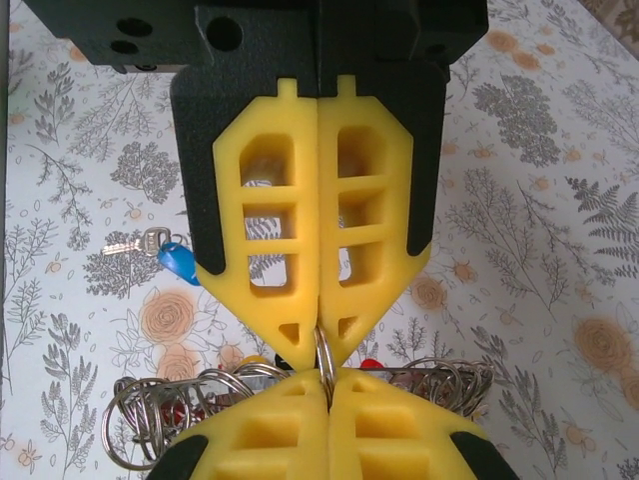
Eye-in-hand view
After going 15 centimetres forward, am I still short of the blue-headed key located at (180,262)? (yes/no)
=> Yes
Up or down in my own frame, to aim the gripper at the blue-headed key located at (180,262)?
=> In the gripper's own frame, pointing straight at the blue-headed key located at (180,262) requires the gripper to move down.
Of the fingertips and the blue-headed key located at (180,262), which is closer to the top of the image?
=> The blue-headed key located at (180,262) is closer to the top edge than the fingertips.
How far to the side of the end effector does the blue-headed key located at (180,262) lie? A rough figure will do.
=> Compared with the fingertips, the blue-headed key located at (180,262) sits off to the side by 11 centimetres left.
